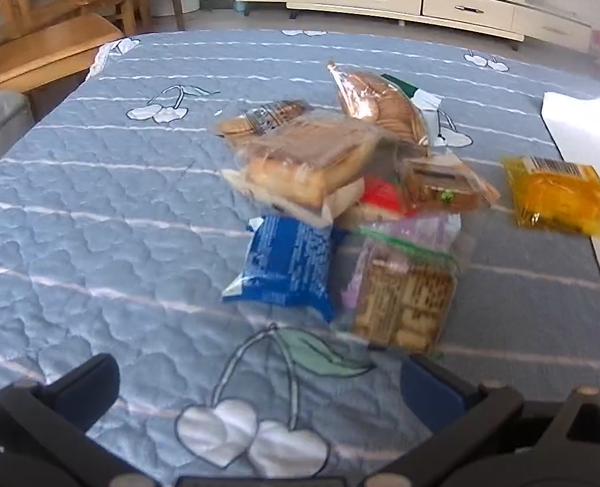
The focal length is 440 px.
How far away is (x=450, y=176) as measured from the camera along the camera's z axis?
10.22 inches

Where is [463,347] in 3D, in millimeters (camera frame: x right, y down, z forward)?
(84, 52, 210)

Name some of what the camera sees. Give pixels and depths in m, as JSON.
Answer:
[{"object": "yellow packet", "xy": [561, 201], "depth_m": 0.262}, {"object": "blue packet", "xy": [285, 265], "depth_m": 0.219}, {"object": "wrapped bread pack", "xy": [311, 160], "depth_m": 0.233}]

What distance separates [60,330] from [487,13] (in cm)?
257.4

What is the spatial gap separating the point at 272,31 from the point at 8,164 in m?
0.42

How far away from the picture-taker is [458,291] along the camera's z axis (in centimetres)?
23.8

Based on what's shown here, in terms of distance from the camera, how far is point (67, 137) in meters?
0.37

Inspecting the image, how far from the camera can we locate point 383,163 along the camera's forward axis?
0.865 feet

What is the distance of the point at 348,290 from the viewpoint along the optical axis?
0.22 m

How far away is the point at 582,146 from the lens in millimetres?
382

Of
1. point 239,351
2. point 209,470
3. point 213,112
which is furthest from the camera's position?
point 213,112

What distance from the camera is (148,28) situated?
1.83 m

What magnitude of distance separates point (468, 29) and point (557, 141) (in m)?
2.39

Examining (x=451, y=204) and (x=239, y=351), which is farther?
(x=451, y=204)

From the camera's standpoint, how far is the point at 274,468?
0.533 feet

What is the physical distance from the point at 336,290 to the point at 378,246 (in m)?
0.04

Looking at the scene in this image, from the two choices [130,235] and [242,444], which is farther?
[130,235]

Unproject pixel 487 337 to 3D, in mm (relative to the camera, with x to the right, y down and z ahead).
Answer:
(100, 49, 214)
